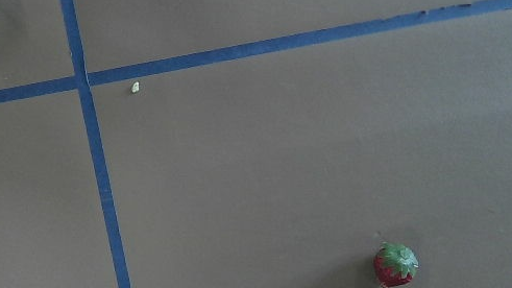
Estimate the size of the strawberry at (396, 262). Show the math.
Physical span ≈ 3.0 cm
Edge pixels: (374, 267), (416, 259)
Apparent span = √((416 - 374)² + (267 - 259)²) = 43 px
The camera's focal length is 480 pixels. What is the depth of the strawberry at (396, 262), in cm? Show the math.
Depth = focal length × physical span / apparent span = 480 × 3.0 / 43 = 33.5 cm
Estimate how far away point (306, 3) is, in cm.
36.5
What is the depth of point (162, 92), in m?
0.371
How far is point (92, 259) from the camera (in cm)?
38.5
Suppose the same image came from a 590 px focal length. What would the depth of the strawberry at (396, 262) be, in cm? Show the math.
Depth = focal length × physical span / apparent span = 590 × 3.0 / 43 = 41.2 cm
